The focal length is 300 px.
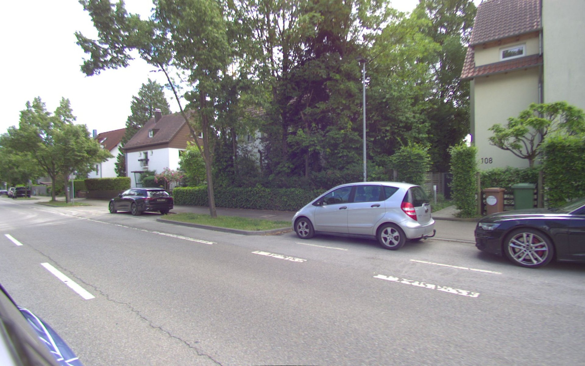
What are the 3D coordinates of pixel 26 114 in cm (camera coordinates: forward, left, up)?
(3041, 2620, 658)

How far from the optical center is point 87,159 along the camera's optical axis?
2837 cm

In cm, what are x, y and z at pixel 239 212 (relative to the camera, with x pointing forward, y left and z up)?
(1561, 246, -152)

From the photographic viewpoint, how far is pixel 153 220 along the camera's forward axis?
1356 cm

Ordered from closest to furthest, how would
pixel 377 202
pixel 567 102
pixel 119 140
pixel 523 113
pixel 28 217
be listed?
1. pixel 377 202
2. pixel 567 102
3. pixel 523 113
4. pixel 28 217
5. pixel 119 140

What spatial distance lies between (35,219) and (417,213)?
695 inches

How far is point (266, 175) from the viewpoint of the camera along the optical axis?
1691cm

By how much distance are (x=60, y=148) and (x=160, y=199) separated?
16.9m

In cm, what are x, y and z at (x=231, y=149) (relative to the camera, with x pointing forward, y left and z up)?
(1897, 354, 194)

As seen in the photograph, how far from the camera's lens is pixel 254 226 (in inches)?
398

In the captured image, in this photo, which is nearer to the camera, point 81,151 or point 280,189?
point 280,189

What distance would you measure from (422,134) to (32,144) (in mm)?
34282

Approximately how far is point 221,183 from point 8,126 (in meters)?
23.7

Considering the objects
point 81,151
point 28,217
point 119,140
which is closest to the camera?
point 28,217

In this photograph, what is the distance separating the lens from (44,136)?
30.4 meters

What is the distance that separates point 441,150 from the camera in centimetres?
1666

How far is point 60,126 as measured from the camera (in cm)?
3067

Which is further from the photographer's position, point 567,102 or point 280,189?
point 280,189

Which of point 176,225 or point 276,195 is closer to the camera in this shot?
point 176,225

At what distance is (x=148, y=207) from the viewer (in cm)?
1583

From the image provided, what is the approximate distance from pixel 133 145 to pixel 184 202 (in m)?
23.7

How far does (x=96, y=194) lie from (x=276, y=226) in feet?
104

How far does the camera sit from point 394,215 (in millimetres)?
6952
